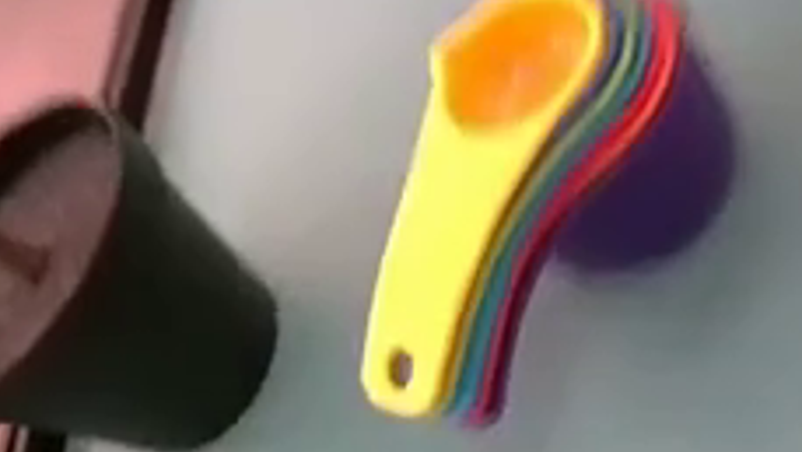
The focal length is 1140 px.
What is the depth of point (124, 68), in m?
0.560
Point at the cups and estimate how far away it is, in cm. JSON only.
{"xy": [75, 327], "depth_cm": 34.9}
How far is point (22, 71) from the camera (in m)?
2.739
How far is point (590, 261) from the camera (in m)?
0.348
